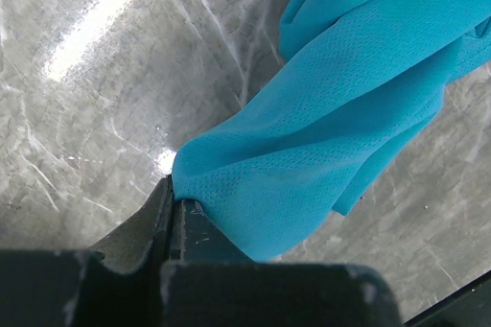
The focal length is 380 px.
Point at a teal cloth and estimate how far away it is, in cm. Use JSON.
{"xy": [391, 16], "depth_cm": 12.7}
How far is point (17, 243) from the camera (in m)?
0.247
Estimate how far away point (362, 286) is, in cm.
3.2
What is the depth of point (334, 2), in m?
0.138
